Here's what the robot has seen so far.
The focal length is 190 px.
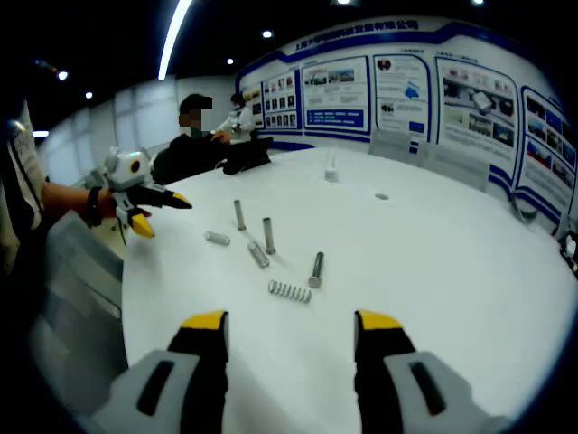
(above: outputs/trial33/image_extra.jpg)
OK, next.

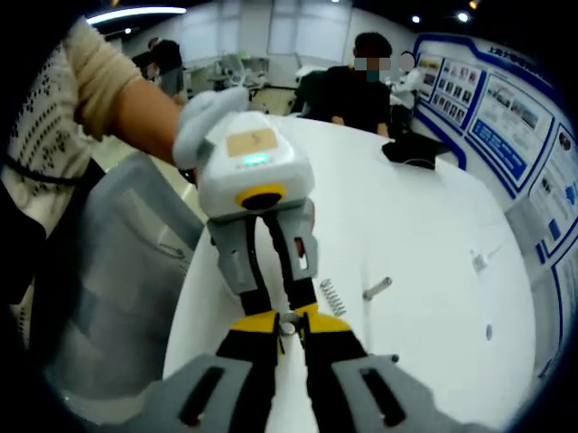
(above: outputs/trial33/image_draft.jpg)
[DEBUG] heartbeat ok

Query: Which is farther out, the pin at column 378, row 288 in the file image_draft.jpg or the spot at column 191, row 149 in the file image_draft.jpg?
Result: The pin at column 378, row 288 in the file image_draft.jpg
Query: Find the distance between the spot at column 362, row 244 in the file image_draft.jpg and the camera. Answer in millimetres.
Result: 294 mm
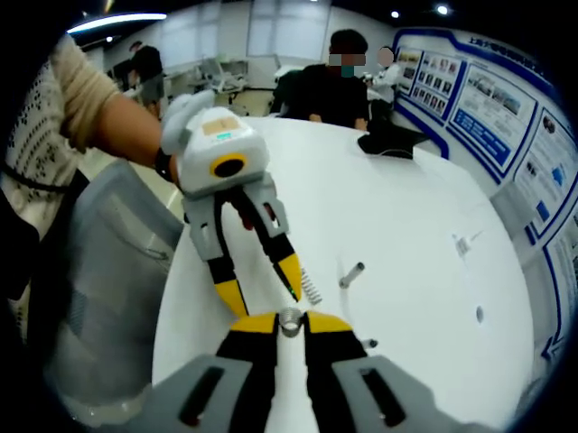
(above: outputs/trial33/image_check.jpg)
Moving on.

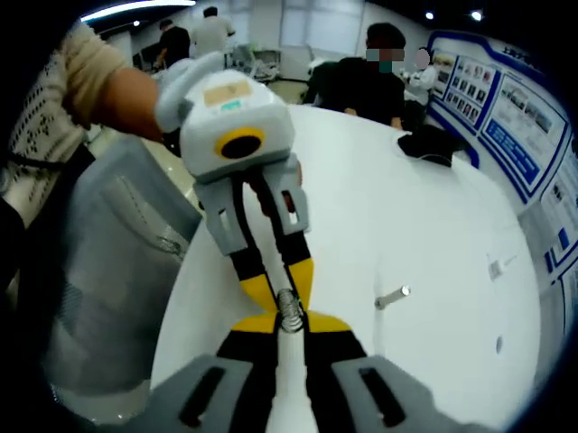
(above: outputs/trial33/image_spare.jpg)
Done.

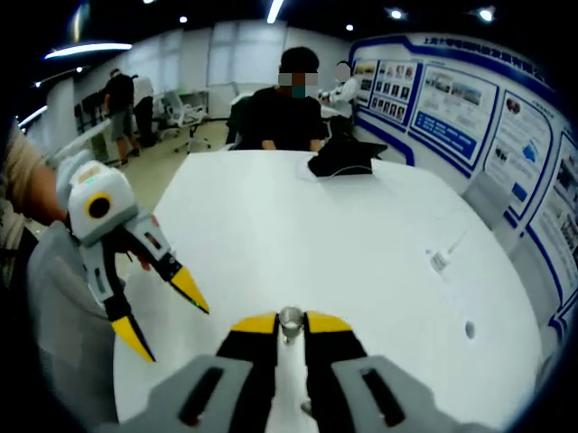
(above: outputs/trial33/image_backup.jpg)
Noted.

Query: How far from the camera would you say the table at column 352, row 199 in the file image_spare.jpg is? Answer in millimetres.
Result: 303 mm
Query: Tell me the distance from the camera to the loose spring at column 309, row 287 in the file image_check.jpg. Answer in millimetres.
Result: 244 mm
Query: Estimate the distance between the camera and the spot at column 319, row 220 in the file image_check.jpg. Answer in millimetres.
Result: 325 mm
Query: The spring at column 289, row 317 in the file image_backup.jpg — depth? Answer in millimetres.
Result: 117 mm
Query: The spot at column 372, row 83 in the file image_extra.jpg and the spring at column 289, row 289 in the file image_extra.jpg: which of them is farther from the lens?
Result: The spot at column 372, row 83 in the file image_extra.jpg
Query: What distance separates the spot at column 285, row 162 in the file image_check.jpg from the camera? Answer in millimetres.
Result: 423 mm
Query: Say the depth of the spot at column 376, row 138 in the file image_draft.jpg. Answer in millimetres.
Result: 576 mm
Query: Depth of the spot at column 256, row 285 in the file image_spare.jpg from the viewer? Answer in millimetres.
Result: 139 mm
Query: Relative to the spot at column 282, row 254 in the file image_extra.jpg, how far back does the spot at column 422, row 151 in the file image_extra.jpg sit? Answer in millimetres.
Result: 482 mm
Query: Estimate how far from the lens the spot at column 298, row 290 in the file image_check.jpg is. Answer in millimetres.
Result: 172 mm
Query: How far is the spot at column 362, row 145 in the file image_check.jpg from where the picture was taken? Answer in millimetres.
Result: 518 mm
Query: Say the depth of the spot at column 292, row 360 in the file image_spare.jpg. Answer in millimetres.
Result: 161 mm
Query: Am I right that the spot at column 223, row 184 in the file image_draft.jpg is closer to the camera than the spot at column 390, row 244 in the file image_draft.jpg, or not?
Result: Yes
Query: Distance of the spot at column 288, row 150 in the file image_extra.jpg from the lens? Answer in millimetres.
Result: 3300 mm
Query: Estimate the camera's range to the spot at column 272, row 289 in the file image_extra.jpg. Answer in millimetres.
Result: 224 mm
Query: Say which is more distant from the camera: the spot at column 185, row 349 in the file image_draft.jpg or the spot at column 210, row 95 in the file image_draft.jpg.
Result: The spot at column 185, row 349 in the file image_draft.jpg
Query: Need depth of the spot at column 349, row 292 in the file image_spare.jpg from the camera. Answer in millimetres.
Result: 211 mm
